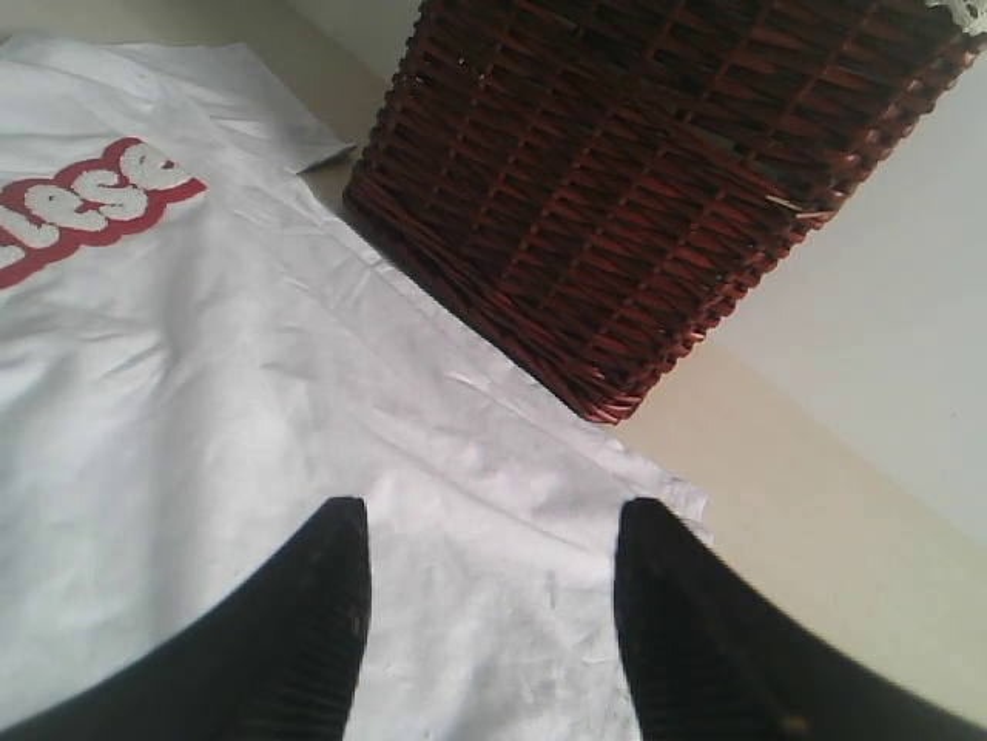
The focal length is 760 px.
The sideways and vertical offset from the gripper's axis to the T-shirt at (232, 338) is 13cm left and 7cm down.
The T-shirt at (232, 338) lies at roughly 41cm from the camera.
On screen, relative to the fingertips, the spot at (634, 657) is lower.
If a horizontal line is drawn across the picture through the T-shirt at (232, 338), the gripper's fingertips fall below it.
